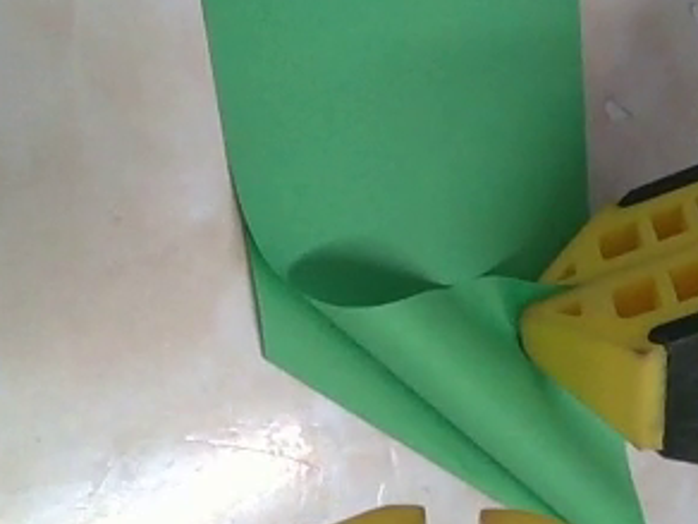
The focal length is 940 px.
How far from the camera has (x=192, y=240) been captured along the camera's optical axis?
0.541 feet

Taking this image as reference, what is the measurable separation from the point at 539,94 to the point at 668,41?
5.9 cm

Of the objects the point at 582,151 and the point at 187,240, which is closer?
the point at 187,240

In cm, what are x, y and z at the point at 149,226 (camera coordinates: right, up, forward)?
(-3.3, 0.6, 15.9)

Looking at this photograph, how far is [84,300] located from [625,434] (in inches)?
4.58

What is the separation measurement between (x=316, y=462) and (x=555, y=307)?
6.3 centimetres

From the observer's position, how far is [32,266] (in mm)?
148

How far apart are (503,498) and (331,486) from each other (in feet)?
0.17

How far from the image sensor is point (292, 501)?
182 mm

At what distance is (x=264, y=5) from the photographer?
0.17m

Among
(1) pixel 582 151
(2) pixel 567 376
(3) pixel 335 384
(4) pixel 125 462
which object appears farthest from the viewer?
(1) pixel 582 151

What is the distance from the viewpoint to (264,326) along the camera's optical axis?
0.17 metres

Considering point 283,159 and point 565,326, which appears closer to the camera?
point 283,159

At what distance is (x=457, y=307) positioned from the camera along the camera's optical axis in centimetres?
19.7

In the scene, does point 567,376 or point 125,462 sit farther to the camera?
point 567,376

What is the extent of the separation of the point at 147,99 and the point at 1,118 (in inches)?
0.93

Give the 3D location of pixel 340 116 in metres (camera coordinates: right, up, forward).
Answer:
(-0.001, 0.028, 0.182)

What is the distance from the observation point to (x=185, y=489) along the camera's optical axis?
16.7 cm

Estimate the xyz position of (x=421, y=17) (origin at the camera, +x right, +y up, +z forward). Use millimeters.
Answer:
(15, 51, 194)

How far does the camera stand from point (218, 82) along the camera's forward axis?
0.543ft

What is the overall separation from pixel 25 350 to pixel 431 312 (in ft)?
0.24

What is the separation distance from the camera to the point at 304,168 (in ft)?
0.58

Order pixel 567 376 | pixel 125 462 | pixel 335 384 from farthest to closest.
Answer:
pixel 567 376
pixel 335 384
pixel 125 462
